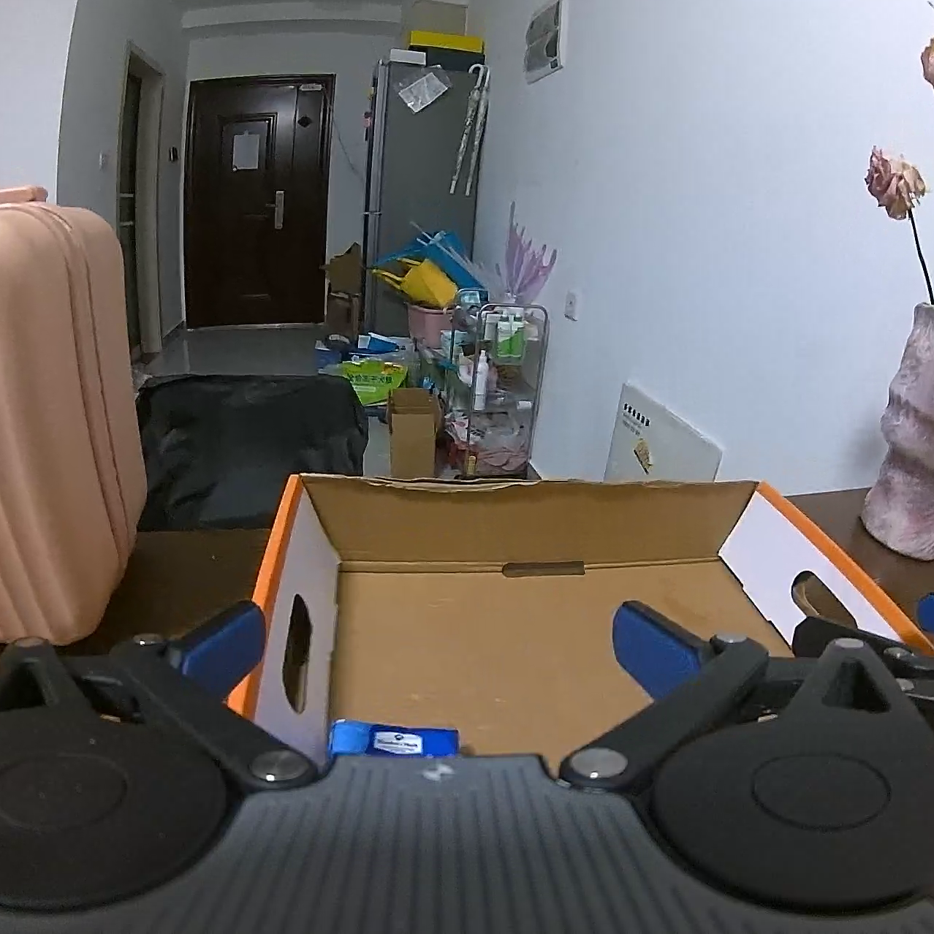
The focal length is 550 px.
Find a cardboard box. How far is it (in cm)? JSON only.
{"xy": [413, 411], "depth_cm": 204.5}
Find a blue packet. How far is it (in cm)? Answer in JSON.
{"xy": [352, 737], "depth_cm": 21.0}
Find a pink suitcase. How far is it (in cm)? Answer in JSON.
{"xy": [3, 483], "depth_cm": 18.9}
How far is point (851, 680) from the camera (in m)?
0.07
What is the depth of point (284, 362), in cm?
342.5
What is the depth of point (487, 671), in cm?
28.3
